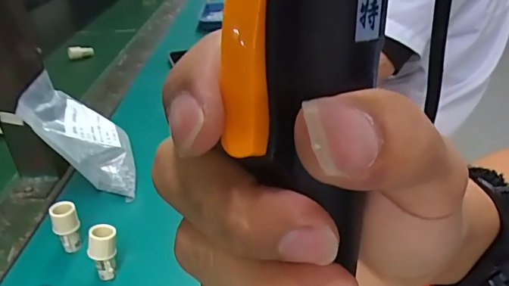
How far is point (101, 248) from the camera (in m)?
0.32
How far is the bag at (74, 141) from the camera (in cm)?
42.8
